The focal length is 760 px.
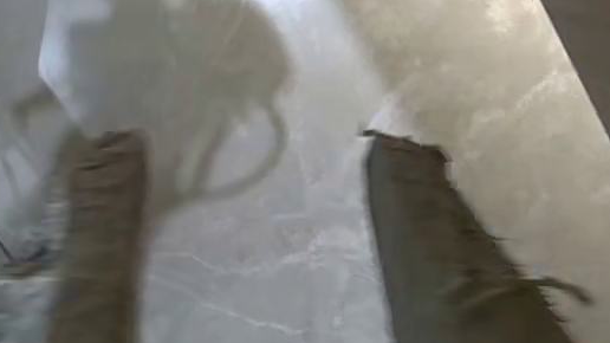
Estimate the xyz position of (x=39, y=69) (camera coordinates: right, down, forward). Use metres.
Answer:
(-0.204, -0.079, 0.561)

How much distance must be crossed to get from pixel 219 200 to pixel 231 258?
5.1 centimetres

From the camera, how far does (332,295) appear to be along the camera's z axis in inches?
25.00

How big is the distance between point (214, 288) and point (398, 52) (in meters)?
0.238

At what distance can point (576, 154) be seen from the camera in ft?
2.071

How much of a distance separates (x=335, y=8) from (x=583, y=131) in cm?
22.1

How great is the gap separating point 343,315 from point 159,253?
0.533 feet

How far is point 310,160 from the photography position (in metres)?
0.604

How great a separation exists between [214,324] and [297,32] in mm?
250

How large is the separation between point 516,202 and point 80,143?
35.2 cm

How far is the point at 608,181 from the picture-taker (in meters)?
0.643

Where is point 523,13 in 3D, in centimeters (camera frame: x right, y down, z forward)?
(16.0, -11.8, 59.9)

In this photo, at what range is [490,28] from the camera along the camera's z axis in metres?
0.596

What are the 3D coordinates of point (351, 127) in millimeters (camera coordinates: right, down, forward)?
(34, -34, 602)

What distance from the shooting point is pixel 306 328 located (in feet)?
2.099

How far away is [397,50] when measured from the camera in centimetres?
59.0

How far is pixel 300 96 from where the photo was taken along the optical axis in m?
0.589

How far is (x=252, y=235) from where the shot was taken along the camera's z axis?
614 mm
